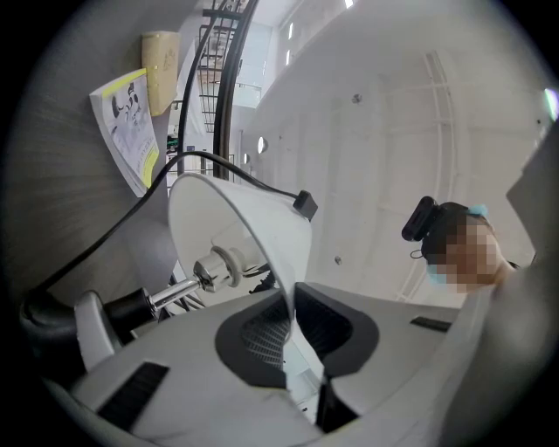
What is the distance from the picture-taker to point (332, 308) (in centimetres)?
6.3

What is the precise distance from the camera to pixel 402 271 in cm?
169.4

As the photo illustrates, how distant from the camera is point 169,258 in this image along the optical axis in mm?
413

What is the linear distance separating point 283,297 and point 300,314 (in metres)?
0.02

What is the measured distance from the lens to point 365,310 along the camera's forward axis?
5.5cm

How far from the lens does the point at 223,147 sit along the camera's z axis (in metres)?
0.62

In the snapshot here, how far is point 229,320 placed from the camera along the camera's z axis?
5.5cm

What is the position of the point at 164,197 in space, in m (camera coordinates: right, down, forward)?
(-0.487, -0.097, 0.427)

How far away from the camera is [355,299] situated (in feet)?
0.22

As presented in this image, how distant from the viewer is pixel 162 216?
0.40 meters

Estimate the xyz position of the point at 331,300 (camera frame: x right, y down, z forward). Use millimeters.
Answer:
(29, 48, 70)

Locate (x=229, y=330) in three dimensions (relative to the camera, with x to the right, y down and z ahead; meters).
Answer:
(-0.026, 0.052, 0.049)
